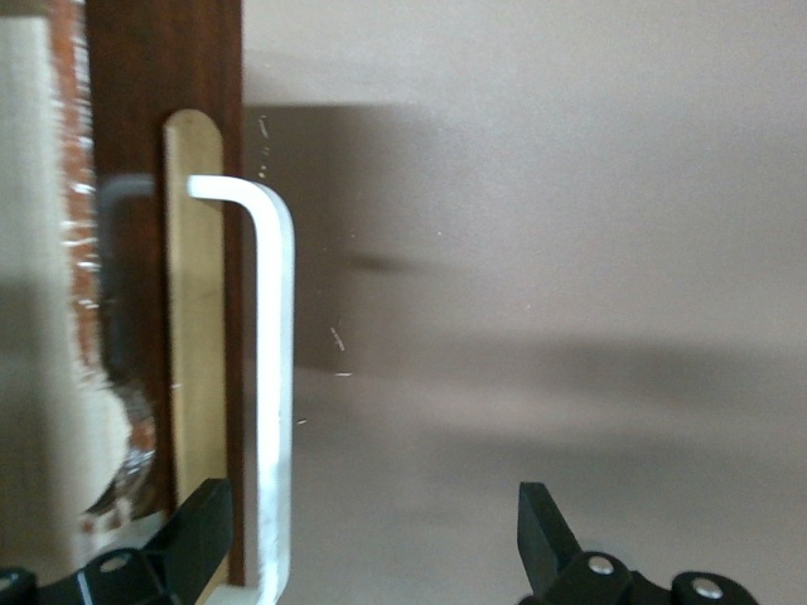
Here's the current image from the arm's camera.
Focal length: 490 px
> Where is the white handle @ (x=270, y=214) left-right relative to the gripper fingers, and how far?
It's 3.2 centimeters left.
